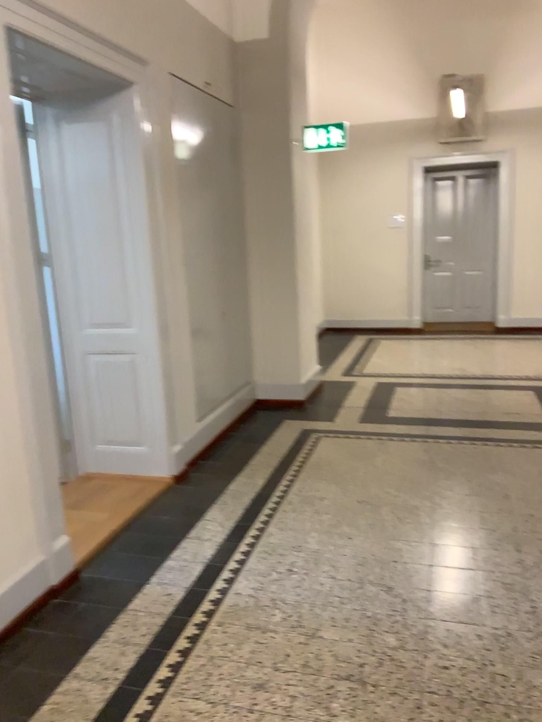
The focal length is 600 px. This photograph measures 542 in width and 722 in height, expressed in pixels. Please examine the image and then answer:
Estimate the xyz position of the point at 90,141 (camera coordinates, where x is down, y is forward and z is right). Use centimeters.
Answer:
(-125, 345, -104)

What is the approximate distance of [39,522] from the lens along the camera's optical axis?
2.58 m

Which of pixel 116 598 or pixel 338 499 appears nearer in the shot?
pixel 116 598

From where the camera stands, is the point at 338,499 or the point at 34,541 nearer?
the point at 34,541

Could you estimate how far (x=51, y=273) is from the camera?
3.70m

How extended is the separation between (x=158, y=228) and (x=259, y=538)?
186cm

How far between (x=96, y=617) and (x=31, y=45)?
2.40m

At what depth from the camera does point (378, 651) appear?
2172mm

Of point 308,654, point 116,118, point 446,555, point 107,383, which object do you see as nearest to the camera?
point 308,654

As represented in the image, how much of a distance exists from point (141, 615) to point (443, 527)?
153 cm

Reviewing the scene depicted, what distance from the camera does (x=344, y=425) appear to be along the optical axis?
4.65 metres

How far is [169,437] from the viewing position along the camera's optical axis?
3.74 m

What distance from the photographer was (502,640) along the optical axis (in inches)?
86.7

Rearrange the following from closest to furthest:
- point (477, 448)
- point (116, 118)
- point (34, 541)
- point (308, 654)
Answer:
point (308, 654)
point (34, 541)
point (116, 118)
point (477, 448)

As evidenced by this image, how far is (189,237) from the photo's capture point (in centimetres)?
410

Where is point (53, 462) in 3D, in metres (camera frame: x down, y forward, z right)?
(0.48, 2.78, -1.01)

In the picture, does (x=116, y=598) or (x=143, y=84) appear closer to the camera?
(x=116, y=598)

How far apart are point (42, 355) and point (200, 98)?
99.8 inches

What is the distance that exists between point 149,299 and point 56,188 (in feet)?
2.79

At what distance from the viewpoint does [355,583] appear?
2594mm

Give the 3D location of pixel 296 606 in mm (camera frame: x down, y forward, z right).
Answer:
(1007, 2453, 99)

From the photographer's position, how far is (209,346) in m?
4.50

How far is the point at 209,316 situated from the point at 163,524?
1760 millimetres
